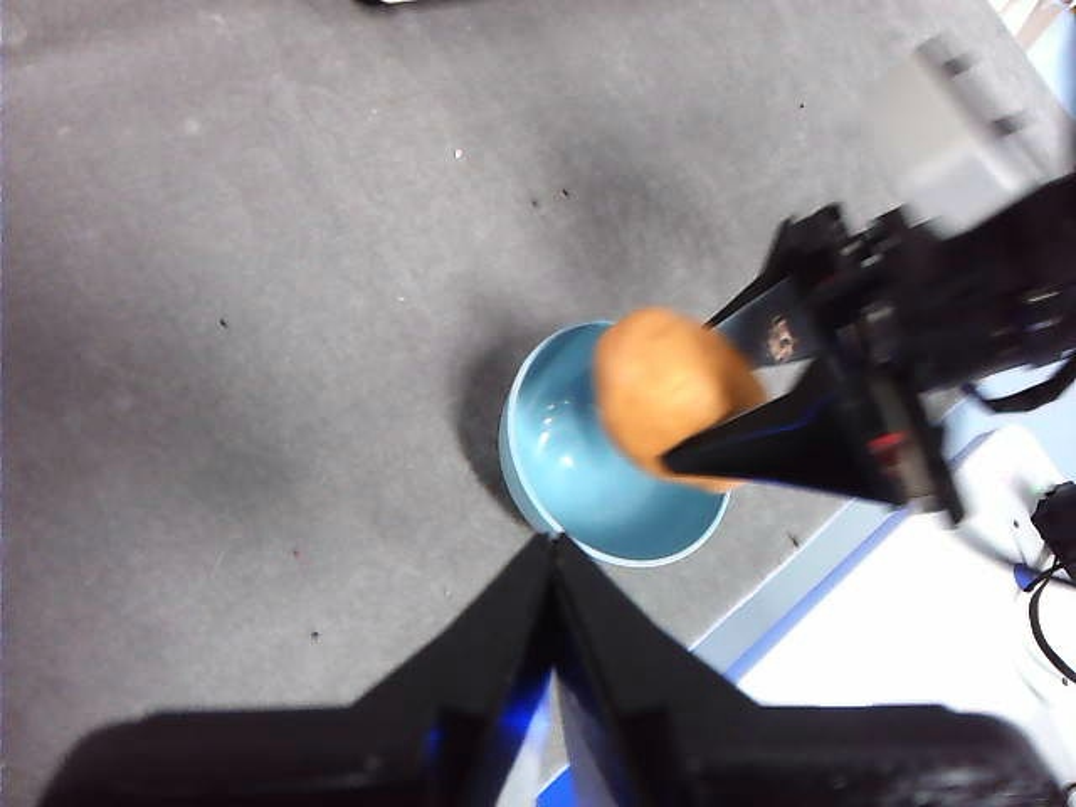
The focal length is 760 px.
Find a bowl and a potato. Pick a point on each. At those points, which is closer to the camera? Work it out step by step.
Bowl: pixel (580, 473), depth ~ 39.9 cm
Potato: pixel (671, 392), depth ~ 28.3 cm
Comparison: 28.3 < 39.9
Closer: potato
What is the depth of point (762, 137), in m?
0.56
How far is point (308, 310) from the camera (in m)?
0.37
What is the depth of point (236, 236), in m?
0.37
